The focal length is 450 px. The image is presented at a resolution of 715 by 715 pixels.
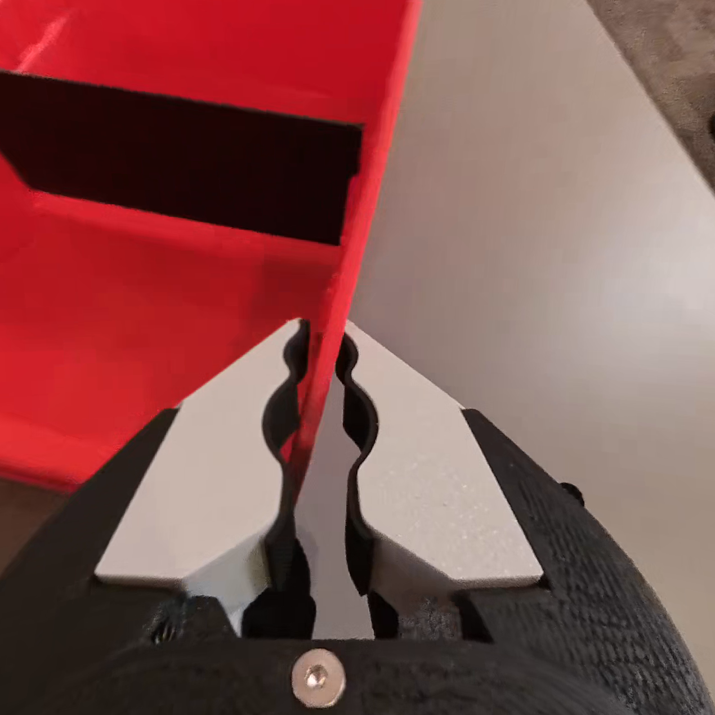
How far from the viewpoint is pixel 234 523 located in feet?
0.230

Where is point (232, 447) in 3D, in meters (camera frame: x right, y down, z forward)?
(-0.024, 0.017, 0.084)

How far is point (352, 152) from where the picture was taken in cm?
18.5

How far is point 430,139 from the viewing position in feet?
0.999

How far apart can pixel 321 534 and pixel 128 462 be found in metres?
0.130

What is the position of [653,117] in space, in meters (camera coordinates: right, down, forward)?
(0.196, -0.160, 0.325)

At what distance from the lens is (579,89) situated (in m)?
0.334

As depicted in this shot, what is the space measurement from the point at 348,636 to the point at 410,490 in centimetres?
13.3

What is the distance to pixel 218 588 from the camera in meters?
0.064

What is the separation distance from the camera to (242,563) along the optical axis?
6.6 cm

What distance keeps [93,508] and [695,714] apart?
0.084 m

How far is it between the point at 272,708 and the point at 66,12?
0.350 meters

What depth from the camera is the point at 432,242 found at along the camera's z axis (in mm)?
267

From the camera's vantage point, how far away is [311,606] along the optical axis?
0.592 feet

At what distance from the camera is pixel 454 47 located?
1.144ft

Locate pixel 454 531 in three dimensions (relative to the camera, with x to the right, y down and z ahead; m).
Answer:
(0.014, 0.027, 0.071)

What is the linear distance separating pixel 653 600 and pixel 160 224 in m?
0.264
